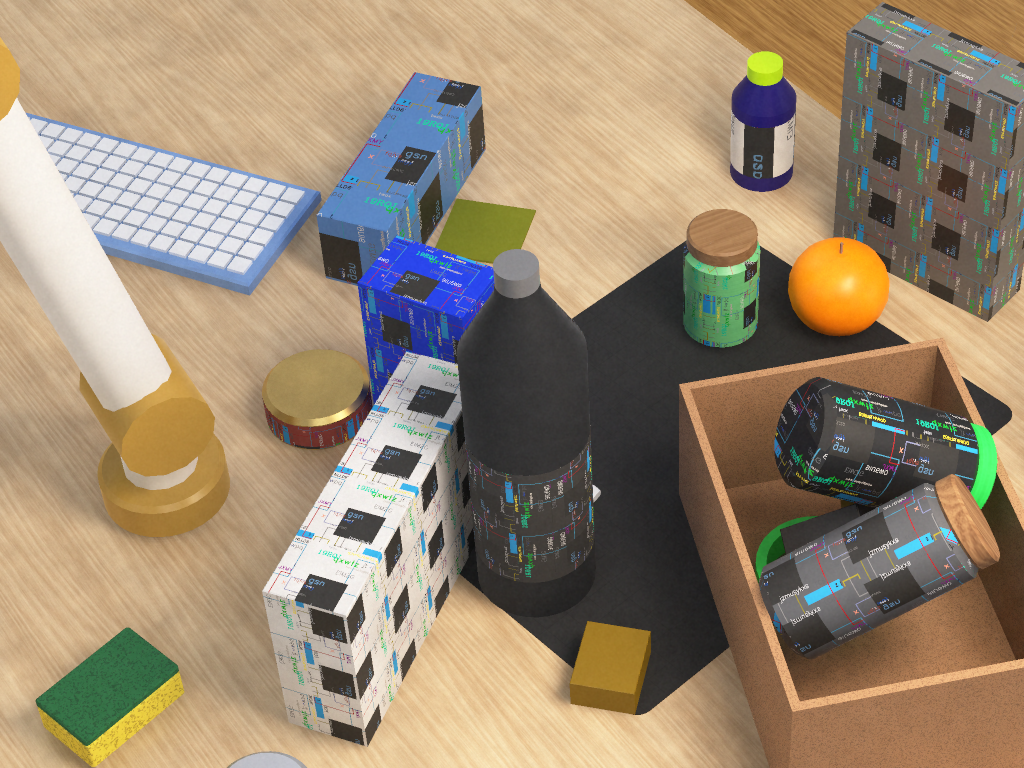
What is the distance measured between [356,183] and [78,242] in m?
0.408

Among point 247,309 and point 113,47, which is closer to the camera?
point 247,309

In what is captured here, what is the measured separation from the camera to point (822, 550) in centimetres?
151.8

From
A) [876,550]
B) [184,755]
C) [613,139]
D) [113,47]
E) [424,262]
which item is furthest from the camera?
[113,47]

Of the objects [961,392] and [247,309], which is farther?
[247,309]

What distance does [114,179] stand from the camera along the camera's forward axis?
2031 mm

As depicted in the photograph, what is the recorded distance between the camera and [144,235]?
197.7 centimetres

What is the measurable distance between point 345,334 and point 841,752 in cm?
59.9

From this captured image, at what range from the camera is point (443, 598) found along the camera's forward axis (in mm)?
1694

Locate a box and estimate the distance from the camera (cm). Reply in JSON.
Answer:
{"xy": [403, 175], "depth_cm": 192.9}

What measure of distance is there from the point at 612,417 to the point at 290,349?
0.277 metres

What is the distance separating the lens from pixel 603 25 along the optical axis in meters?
2.178

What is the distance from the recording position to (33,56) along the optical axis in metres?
2.190

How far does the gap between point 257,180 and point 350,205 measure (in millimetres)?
149

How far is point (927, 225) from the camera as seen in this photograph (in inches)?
73.05

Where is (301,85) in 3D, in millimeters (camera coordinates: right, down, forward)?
(-196, -277, 2138)

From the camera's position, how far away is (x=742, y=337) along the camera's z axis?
1.859 metres

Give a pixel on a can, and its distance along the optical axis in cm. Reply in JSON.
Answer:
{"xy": [316, 399], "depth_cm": 180.4}

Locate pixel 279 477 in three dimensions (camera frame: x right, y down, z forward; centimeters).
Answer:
(-18.1, 7.3, 179.6)
